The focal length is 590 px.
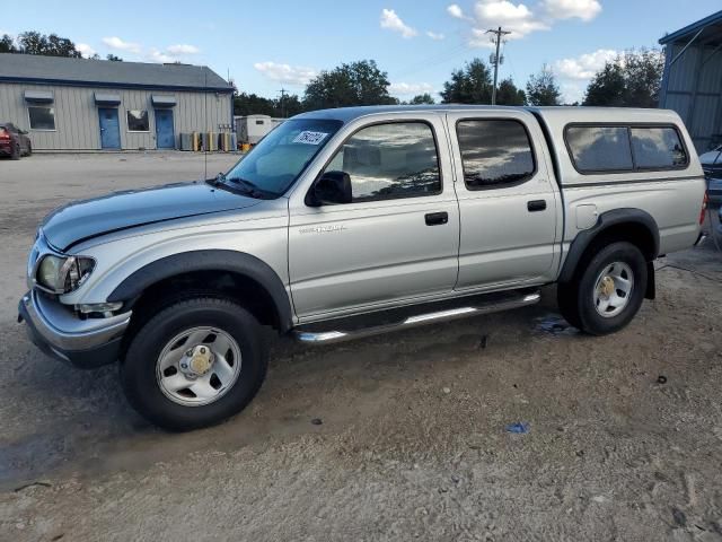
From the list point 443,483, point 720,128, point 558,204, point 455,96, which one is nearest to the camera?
point 443,483

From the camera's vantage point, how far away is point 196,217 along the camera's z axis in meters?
3.50

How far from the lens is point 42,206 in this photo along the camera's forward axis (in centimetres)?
1139

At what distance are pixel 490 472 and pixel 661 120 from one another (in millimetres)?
3710

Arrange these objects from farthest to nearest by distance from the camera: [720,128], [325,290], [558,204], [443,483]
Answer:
[720,128], [558,204], [325,290], [443,483]

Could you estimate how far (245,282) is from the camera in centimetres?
366

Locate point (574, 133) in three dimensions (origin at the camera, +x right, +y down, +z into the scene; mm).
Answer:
(1724, -1105, 4793)

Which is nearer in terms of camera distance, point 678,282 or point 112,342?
point 112,342

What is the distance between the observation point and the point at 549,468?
3.22 m

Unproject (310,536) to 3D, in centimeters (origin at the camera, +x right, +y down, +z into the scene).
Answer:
(-23, 120, 269)

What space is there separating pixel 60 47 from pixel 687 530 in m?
88.6

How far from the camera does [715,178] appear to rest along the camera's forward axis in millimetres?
9883

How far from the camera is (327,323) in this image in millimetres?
4023

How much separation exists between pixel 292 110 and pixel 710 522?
245ft

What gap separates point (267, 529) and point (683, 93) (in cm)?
2003

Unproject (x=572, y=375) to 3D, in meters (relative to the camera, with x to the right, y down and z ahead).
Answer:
(1.57, 0.77, 4.41)

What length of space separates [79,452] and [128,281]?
103cm

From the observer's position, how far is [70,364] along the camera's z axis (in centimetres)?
328

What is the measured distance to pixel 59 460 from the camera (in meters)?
3.28

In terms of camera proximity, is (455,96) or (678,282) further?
(455,96)

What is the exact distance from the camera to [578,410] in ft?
12.7

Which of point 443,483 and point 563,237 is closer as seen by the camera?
point 443,483

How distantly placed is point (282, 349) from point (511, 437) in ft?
6.65
